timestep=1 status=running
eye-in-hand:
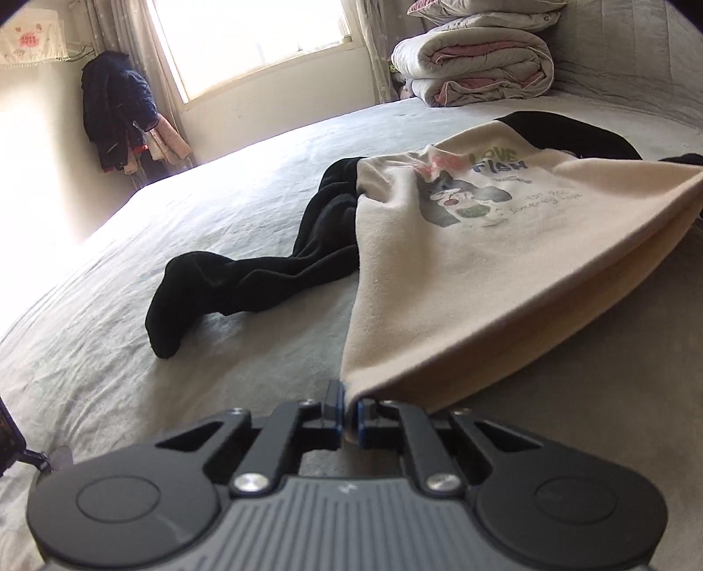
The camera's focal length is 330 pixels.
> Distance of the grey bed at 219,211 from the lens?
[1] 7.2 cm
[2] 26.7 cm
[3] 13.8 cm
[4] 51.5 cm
[4] 51.5 cm
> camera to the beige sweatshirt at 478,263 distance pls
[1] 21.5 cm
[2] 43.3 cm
[1] 21.5 cm
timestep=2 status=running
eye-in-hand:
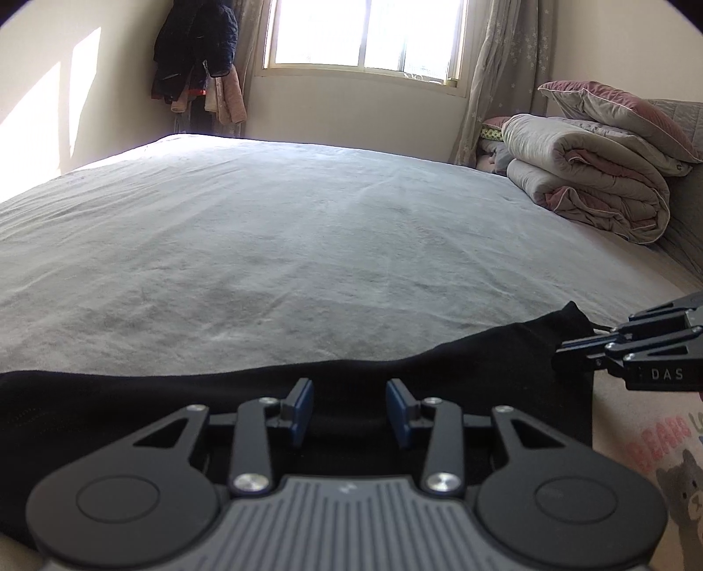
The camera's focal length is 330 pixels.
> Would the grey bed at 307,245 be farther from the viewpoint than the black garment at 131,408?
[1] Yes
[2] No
[1] Yes
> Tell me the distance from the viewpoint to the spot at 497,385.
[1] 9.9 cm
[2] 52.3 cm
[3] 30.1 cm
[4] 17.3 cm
[4] 17.3 cm
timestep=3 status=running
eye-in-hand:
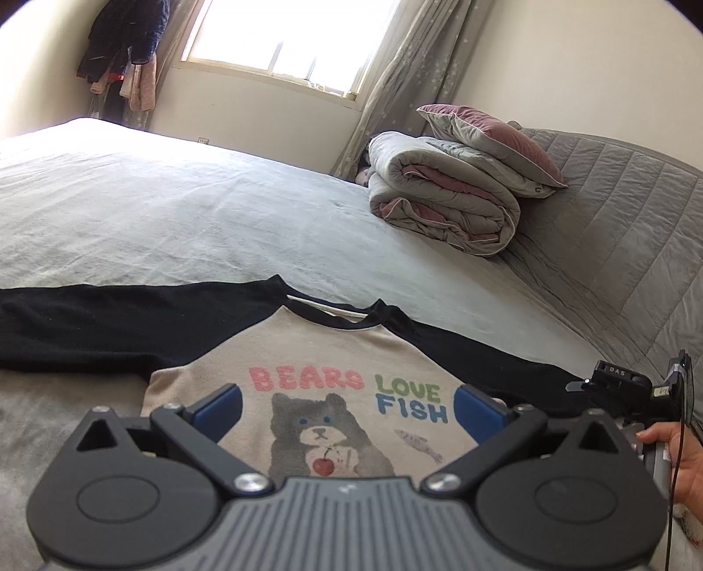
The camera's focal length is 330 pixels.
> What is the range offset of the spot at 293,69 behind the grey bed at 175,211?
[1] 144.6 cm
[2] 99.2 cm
[1] 144.6 cm
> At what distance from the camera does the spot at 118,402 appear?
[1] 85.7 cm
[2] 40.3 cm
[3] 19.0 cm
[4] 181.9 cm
[3] 19.0 cm
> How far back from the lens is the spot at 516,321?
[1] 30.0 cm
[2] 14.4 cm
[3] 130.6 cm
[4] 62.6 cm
[4] 62.6 cm
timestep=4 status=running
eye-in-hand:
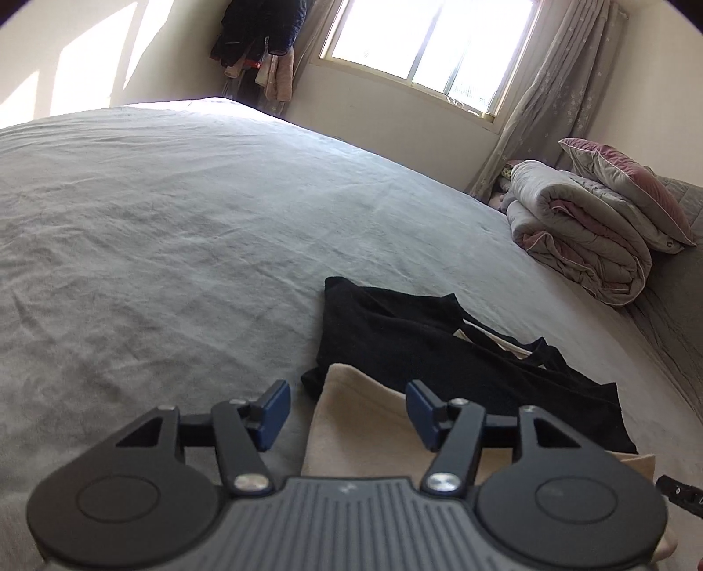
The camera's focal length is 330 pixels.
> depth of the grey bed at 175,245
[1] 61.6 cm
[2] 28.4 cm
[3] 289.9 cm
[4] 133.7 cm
[2] 28.4 cm
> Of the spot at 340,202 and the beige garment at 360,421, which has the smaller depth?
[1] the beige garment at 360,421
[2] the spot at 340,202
[1] the beige garment at 360,421
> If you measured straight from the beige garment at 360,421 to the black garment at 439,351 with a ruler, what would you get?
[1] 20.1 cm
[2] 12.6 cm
[2] 12.6 cm
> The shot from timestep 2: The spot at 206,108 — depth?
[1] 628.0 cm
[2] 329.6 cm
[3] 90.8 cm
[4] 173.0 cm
[4] 173.0 cm
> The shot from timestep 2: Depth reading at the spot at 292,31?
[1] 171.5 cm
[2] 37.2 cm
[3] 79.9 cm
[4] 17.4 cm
[1] 171.5 cm
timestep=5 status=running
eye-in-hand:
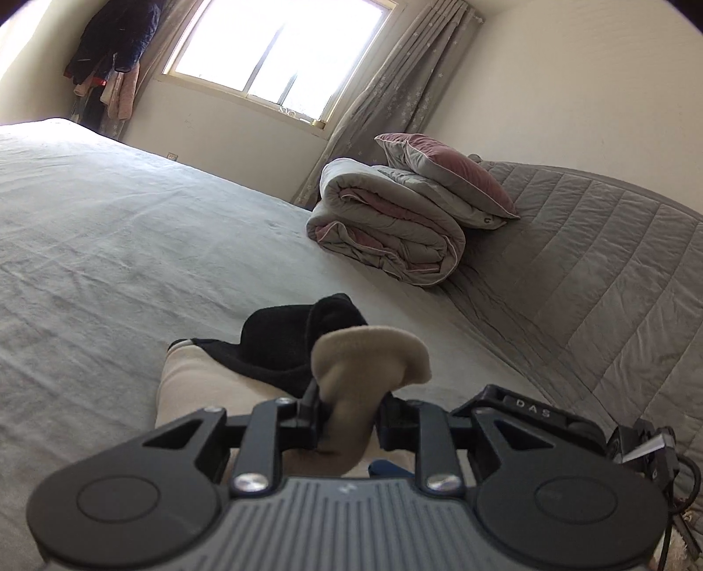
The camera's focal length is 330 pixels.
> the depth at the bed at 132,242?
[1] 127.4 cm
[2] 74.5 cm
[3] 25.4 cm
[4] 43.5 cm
[4] 43.5 cm
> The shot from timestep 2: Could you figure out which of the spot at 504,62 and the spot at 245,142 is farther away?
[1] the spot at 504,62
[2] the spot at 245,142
[1] the spot at 504,62
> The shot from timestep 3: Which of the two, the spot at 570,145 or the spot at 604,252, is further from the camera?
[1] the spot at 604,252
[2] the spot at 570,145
[2] the spot at 570,145
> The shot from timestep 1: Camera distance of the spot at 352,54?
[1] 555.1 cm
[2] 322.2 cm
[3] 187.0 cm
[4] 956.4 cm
[3] 187.0 cm
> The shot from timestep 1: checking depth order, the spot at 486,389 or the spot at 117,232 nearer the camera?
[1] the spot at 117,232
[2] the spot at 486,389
[2] the spot at 486,389
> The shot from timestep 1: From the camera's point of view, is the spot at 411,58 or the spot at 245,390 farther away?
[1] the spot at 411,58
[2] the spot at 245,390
[1] the spot at 411,58
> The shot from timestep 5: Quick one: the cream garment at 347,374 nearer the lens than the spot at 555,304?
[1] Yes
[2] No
[1] Yes
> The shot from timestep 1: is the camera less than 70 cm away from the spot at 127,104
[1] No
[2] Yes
[1] No
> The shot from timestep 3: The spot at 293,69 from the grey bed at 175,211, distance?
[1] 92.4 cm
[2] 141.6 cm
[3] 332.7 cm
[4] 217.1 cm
[4] 217.1 cm
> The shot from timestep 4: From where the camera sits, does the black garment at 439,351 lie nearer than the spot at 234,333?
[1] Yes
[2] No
[2] No
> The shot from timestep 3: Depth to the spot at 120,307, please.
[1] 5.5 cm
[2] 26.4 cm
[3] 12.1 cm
[2] 26.4 cm
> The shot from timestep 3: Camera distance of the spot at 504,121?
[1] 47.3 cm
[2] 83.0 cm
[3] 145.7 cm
[3] 145.7 cm
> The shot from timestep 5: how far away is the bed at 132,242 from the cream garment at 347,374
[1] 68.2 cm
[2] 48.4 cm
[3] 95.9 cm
[2] 48.4 cm
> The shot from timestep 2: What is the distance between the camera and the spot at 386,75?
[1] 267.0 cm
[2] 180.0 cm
[2] 180.0 cm
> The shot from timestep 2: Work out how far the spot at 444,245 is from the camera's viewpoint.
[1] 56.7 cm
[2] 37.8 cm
[2] 37.8 cm
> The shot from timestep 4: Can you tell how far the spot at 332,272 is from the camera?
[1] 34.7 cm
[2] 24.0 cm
[1] 34.7 cm
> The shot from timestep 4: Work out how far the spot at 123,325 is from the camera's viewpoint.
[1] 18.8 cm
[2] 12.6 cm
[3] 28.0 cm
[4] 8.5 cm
[1] 18.8 cm
